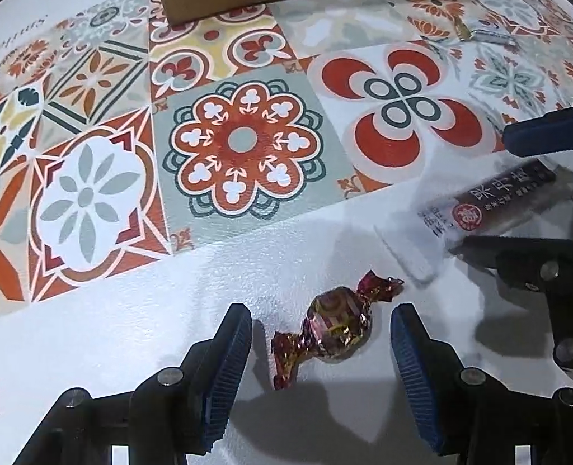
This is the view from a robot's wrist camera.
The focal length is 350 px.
Query: If I'm looking through this camera, how far away is pixel column 120, row 31?
Result: Depth: 0.222 m.
Query: 0.12 m: is pixel column 239, row 69 farther than that from the camera? Return a boolean.
Result: true
Query: From the camera, how far is pixel column 63, row 98?
Result: Estimated at 0.196 m.
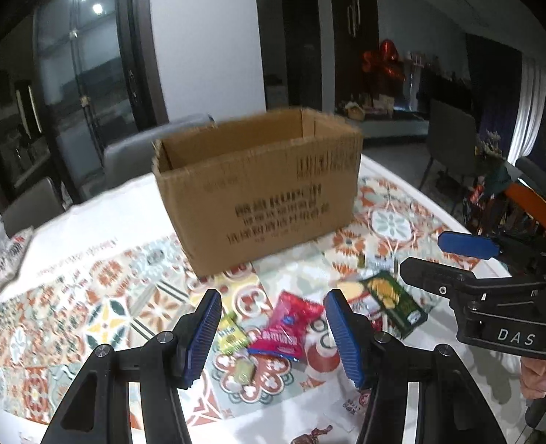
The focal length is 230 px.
Query: If I'm looking through this camera, how far away is pixel column 316, row 57?
Result: Depth: 2.191 m.
Query: 1 m: is pixel column 267, row 62 farther than that from the camera? Return a boolean.
Result: true
Query: From the camera, how far is pixel column 131, row 137?
Result: Estimated at 0.559 m.
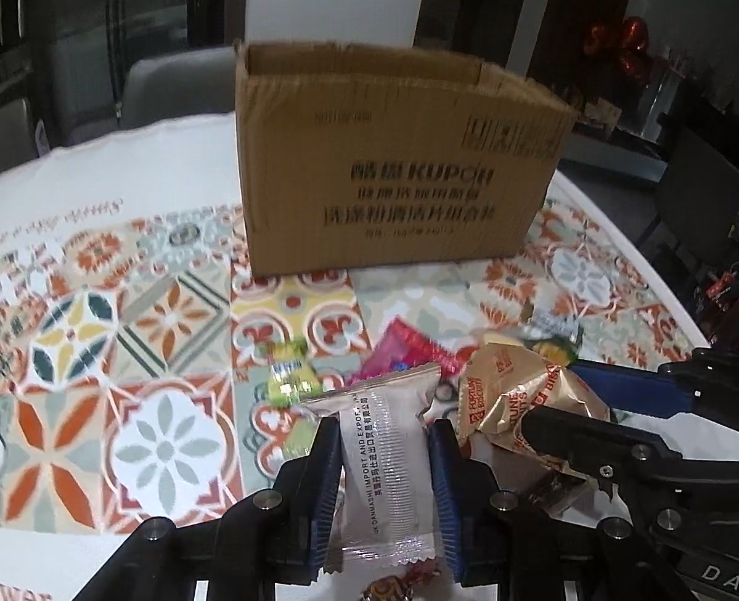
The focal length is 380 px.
Query: If I'm looking through this camera, how far away is pixel column 171, row 140?
Result: Depth: 0.461 m.
Query: 0.06 m: is pixel column 565, row 434 farther than that from the camera? Return a boolean.
Result: true
Query: From the camera, how far is pixel column 621, row 304?
Result: Estimated at 0.317 m.
